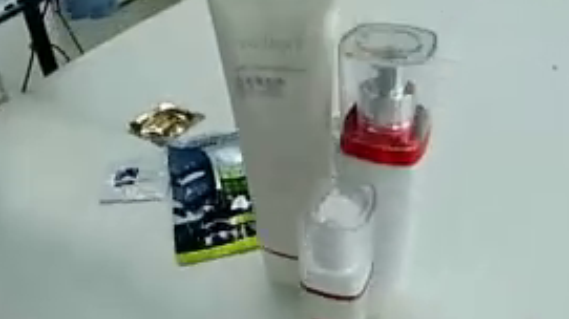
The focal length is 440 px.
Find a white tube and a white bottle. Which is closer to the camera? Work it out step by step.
White tube: pixel (276, 28), depth ≈ 18.4 cm
White bottle: pixel (336, 227), depth ≈ 15.6 cm
Depths: 15.6 < 18.4
Closer: white bottle
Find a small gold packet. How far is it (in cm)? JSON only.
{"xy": [162, 122], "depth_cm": 46.1}
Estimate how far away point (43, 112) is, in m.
0.52
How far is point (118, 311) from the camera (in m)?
0.27
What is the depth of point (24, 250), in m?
0.32
